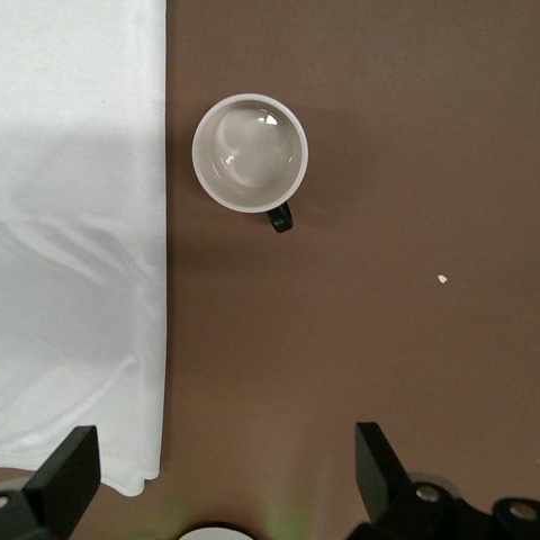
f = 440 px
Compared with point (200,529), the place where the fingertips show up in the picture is higher.
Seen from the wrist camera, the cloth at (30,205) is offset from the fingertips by 23 centimetres to the left.
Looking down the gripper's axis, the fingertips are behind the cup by 29 centimetres.
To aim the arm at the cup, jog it 1 centimetre to the right and 15 centimetres up.
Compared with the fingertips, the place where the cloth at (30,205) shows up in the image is higher.
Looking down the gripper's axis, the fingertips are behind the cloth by 32 centimetres.
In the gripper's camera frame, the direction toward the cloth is up.
